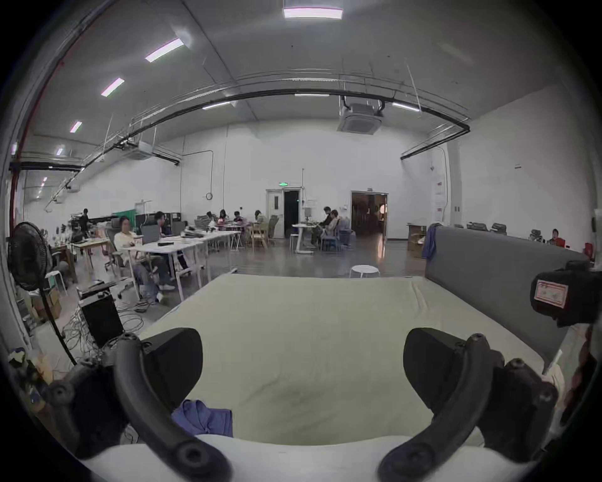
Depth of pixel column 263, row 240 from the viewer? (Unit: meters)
4.90 meters.

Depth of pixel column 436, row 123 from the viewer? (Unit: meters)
4.96 meters.

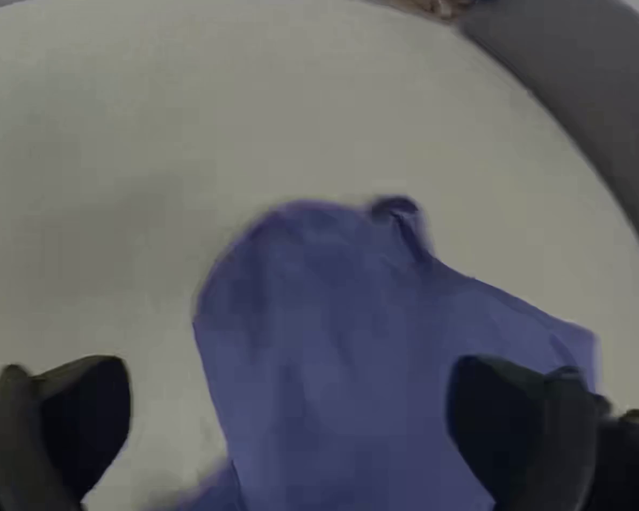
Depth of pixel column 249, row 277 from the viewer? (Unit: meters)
0.23 meters.

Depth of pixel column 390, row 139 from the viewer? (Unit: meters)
0.36 meters.

